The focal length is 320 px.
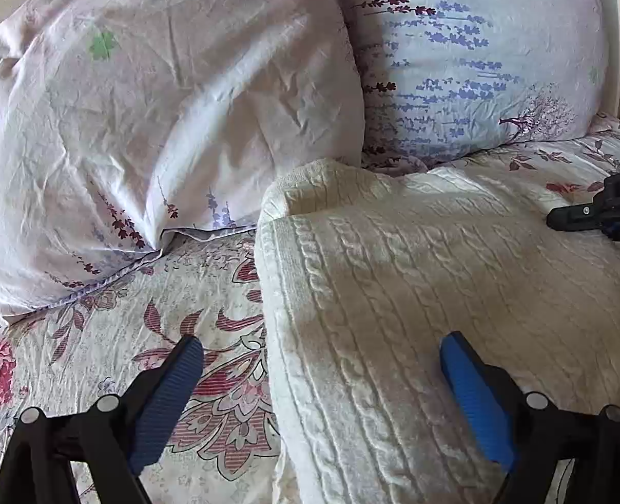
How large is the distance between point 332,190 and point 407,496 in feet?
0.665

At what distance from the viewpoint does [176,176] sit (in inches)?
8.57

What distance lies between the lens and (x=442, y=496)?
0.075m

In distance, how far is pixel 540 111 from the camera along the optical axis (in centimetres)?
26.6

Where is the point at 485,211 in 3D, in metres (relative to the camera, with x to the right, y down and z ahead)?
(0.107, -0.025, 0.171)

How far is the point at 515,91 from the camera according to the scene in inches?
9.69

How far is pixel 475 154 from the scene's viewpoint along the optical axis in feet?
1.031

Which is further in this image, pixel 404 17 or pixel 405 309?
pixel 404 17

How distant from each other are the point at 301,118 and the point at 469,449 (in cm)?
23.3

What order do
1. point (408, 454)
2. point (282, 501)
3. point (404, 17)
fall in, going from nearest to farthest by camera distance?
point (408, 454), point (282, 501), point (404, 17)

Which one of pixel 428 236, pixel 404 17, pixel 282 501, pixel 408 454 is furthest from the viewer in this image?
pixel 404 17

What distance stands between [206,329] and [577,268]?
244 millimetres

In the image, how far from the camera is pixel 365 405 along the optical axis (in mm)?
102

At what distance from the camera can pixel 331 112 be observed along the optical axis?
0.773ft

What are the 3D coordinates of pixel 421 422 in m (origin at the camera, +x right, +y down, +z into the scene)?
(0.039, 0.060, 0.095)

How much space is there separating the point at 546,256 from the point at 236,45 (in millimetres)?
246

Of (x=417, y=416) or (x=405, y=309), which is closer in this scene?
(x=417, y=416)

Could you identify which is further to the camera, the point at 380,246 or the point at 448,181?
the point at 448,181

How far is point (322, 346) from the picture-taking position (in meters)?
0.122

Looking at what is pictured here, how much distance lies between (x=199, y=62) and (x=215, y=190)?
0.104 m

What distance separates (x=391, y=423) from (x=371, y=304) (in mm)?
53

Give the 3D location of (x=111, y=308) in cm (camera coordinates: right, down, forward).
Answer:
(-18.4, 5.1, 24.6)

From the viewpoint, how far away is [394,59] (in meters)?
0.246
